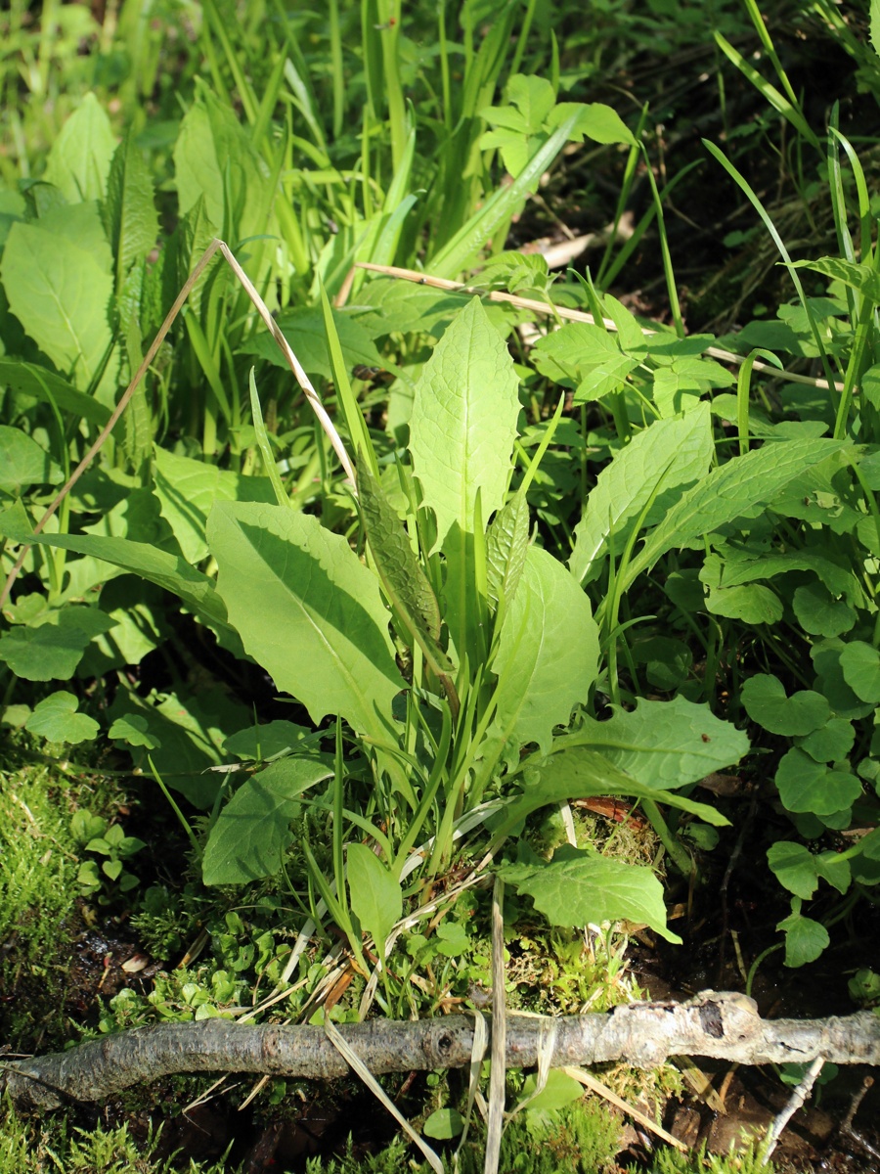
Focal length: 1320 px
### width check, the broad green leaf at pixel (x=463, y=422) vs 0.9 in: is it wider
yes

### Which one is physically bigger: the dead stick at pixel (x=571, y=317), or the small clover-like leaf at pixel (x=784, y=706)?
the dead stick

